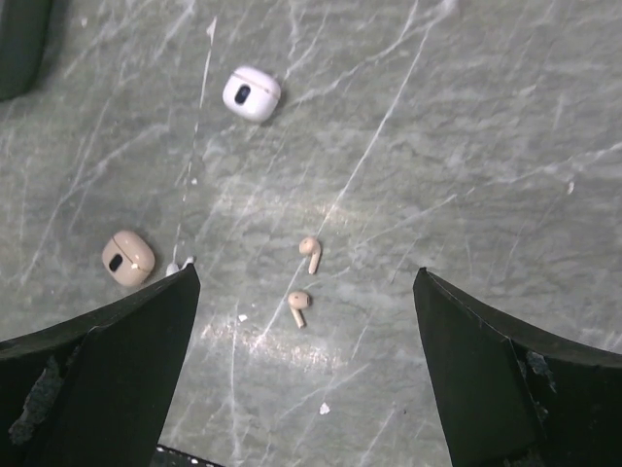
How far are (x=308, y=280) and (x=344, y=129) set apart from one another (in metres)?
0.138

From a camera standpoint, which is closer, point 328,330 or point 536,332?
point 536,332

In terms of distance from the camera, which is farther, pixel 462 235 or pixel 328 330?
pixel 328 330

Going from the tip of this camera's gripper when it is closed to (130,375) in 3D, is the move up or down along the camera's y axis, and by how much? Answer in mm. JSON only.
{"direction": "down", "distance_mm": 18}

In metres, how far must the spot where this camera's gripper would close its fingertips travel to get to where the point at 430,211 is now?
0.195

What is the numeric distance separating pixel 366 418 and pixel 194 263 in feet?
0.688

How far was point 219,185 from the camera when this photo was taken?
1.223 feet

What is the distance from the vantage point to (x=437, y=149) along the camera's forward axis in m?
0.318

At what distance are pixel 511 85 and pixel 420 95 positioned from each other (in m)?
0.072

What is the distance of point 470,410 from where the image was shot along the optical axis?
0.308 ft

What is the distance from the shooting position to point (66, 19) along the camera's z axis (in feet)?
1.493

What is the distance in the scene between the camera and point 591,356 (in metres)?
0.068

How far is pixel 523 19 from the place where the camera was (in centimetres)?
31.0

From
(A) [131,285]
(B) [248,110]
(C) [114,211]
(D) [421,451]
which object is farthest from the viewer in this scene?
(C) [114,211]

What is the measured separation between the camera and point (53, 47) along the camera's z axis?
1.496 ft

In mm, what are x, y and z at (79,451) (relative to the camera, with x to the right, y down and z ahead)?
(-50, 46, 80)

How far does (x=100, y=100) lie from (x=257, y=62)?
0.633 feet

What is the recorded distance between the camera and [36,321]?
1.380 ft

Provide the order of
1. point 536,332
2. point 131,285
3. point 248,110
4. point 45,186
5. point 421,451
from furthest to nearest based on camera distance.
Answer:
point 45,186 > point 131,285 > point 248,110 > point 421,451 > point 536,332

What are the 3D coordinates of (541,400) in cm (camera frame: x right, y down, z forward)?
(3.8, 2.8, 6.4)

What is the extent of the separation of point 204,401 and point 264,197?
0.197 m

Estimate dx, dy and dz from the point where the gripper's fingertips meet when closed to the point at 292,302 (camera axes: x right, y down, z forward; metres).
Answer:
(-0.017, 0.042, 0.179)

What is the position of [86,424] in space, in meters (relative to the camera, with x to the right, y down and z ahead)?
(-0.049, 0.041, 0.080)

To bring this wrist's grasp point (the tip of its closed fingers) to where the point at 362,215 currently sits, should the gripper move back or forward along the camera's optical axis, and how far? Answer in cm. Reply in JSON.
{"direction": "forward", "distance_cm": 18.1}

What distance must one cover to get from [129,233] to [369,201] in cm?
23.9

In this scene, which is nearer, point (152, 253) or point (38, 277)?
point (152, 253)

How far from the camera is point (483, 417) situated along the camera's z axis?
0.282 ft
